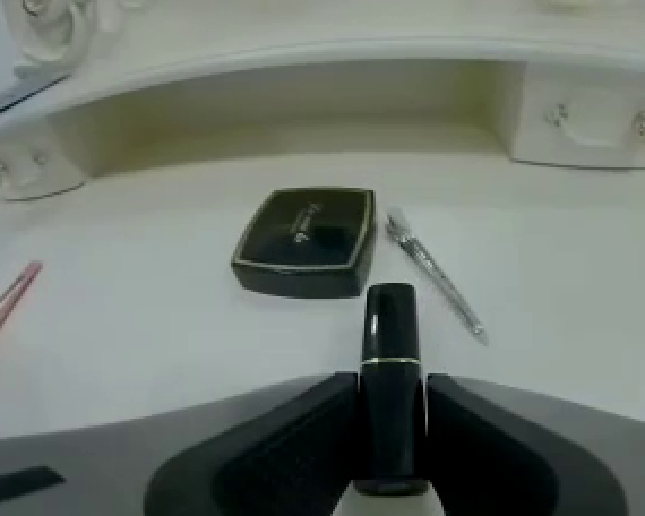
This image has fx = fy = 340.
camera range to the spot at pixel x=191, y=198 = 25.7 centimeters
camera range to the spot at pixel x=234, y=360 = 15.2 centimeters
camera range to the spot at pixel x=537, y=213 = 17.4 centimeters
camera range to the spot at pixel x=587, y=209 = 16.7 centimeters
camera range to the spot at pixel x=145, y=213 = 25.4 centimeters
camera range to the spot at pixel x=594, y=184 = 18.0 centimeters
